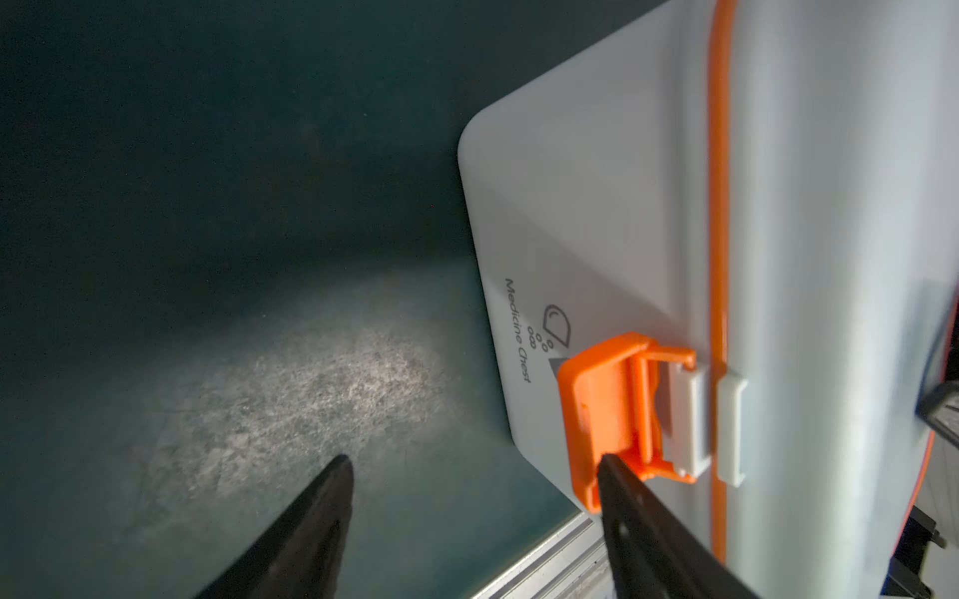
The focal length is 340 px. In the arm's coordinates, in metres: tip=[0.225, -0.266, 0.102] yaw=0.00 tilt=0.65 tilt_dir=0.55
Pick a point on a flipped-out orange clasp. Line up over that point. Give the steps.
Flipped-out orange clasp: pixel (606, 409)
Where the gripper would land: (377, 373)
Offset right in the image: about 0.040 m
Offset up in the image: about 0.014 m, ignoring height (the point only appears below the landing spot because of the viewpoint)
Image right, in the arm's axes = (cos(yaw), sin(yaw)) = (cos(0.00), sin(0.00)) = (1.000, 0.000)
Image up, in the arm's axes = (-sin(yaw), cos(yaw)) = (0.000, 1.000)
Move = offset right * image right + offset up * image up = 0.040 * (1.000, 0.000) + 0.014 * (0.000, 1.000) = (0.040, 0.014) m
New position = tip + move = (0.225, -0.266) + (0.040, 0.014) = (0.265, -0.252) m
Distance to move = sqrt(0.040^2 + 0.014^2) = 0.042 m
Lined up before the move (within 0.02 m)? 0.042 >= 0.02, so no
